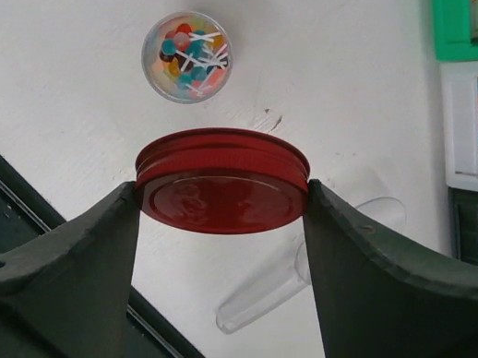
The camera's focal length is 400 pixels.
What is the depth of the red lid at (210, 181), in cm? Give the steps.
Real span ≈ 5.6 cm
Endpoints: (137, 181), (306, 181)
Apparent span = 306 − 137 = 169 px
Depth = focal length × real span / apparent span = 400 × 5.6 / 169 = 13.3 cm
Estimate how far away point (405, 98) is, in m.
0.397
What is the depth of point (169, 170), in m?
0.123
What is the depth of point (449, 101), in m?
0.361
